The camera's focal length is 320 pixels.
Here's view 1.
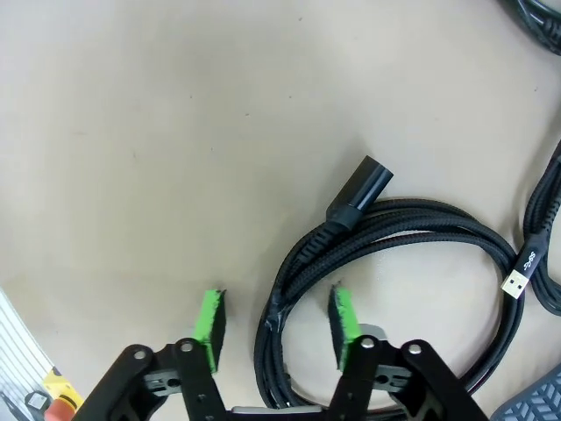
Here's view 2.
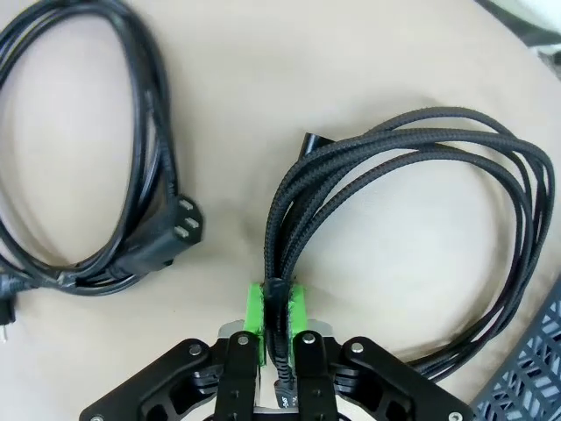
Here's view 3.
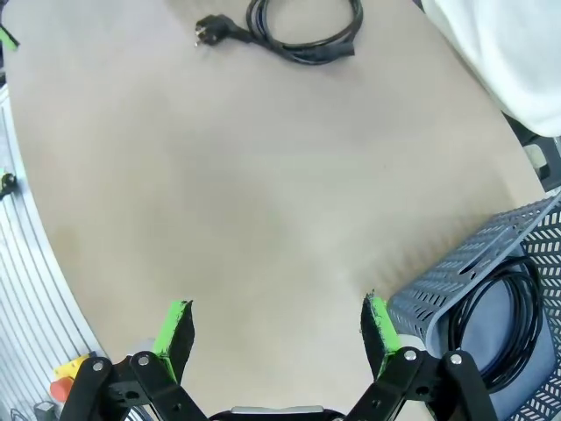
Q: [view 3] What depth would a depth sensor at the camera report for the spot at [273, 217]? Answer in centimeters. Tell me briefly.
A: That's 33.1 cm.
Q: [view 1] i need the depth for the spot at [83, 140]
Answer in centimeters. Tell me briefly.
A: I'd say 13.8 cm.
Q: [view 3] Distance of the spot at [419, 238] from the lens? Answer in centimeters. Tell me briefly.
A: Depth: 32.9 cm.
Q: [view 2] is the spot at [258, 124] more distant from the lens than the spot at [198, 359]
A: yes
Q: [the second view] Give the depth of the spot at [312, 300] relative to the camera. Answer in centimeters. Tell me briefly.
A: Around 16.5 cm.
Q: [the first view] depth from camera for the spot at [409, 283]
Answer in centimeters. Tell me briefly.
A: Roughly 15.9 cm.
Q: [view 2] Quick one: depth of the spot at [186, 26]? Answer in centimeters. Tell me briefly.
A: About 12.5 cm from the camera.
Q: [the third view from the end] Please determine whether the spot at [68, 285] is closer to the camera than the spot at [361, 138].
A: no
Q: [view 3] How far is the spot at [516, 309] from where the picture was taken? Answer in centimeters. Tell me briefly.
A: 30.9 cm.
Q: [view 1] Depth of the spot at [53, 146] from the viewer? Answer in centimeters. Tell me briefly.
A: Roughly 13.8 cm from the viewpoint.
